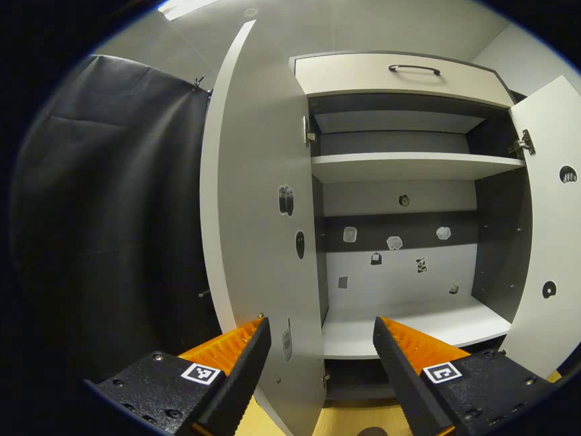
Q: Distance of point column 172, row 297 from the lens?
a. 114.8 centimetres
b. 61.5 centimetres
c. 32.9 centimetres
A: b
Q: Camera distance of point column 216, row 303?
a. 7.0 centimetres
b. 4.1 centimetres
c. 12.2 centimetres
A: c
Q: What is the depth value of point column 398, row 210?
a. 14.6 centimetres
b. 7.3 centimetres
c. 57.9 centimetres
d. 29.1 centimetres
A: c
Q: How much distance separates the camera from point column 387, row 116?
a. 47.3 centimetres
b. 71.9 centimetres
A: a
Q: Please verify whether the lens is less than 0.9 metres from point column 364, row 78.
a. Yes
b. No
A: a
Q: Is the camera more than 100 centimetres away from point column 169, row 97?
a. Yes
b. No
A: b
